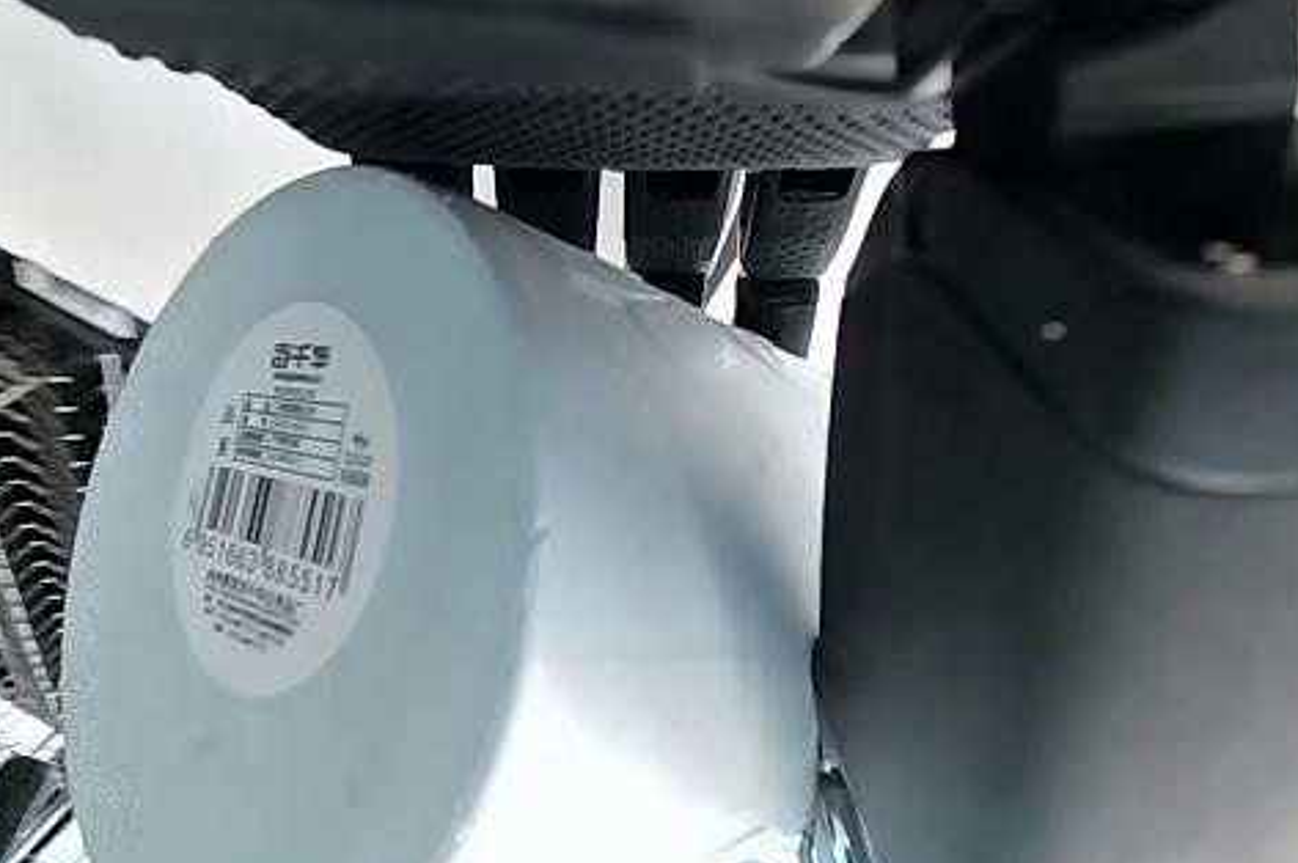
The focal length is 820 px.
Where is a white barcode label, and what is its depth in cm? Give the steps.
Location: (292, 463)
Edges: (270, 690), (304, 307)
Size in the image = √((304 − 270)² + (690 − 307)²) = 385 px
Real size ≈ 3.3 cm
Distance = focal length × real size ÷ size in the image = 820 × 3.3 ÷ 385 = 7.0 cm
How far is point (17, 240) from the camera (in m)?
0.326
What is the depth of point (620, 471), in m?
0.062
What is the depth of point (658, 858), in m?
0.064
